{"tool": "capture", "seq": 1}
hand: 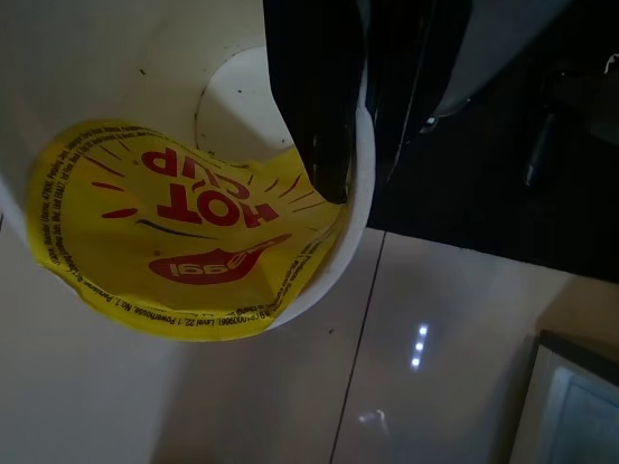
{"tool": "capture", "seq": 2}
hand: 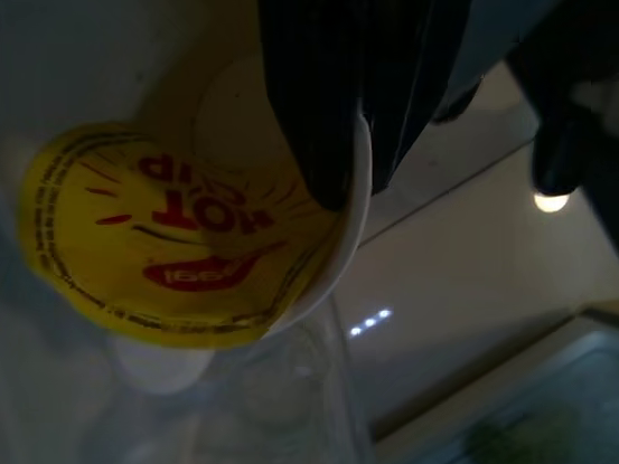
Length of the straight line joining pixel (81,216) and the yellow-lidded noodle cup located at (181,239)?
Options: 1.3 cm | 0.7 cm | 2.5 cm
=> 2.5 cm
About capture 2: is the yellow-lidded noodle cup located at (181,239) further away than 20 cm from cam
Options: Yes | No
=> No
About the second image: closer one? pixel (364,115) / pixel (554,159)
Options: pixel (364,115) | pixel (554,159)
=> pixel (364,115)
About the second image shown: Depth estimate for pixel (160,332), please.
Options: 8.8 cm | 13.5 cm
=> 8.8 cm
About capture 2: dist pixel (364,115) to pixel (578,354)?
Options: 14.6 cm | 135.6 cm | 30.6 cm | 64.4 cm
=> 64.4 cm
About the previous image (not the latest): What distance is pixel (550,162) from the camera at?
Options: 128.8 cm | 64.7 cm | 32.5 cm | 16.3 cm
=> 64.7 cm
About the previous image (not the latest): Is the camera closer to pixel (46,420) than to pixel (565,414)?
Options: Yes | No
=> No
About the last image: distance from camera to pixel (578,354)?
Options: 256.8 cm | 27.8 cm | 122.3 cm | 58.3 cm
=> 58.3 cm
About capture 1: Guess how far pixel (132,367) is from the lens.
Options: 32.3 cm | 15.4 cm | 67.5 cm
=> 67.5 cm
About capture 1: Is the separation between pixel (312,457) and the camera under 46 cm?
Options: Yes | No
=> No
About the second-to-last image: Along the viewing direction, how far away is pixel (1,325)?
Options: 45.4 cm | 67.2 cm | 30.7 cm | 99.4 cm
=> 67.2 cm
